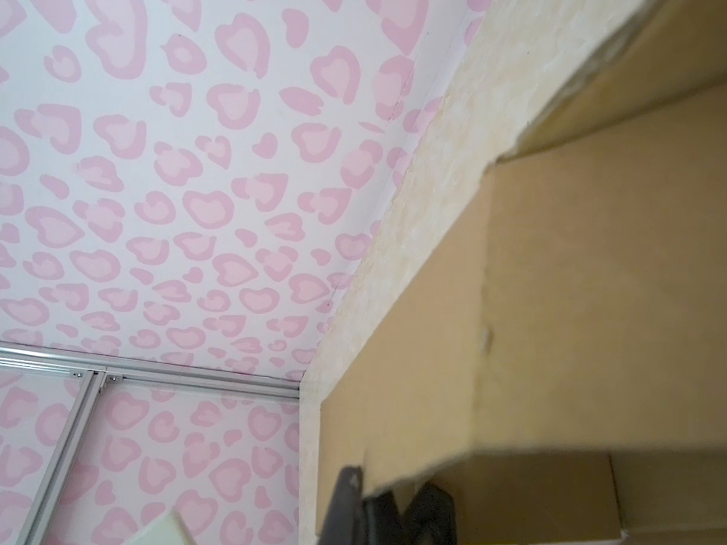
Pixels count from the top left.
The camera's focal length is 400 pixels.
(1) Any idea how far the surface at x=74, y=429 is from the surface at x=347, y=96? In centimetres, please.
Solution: 68.4 cm
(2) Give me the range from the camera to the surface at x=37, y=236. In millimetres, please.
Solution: 599 mm
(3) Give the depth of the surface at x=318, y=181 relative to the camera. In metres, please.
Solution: 0.579 m
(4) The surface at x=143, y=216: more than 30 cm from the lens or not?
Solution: yep
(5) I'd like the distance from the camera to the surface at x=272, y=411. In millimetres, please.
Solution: 880 mm
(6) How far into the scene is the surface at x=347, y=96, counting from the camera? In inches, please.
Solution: 19.7 in
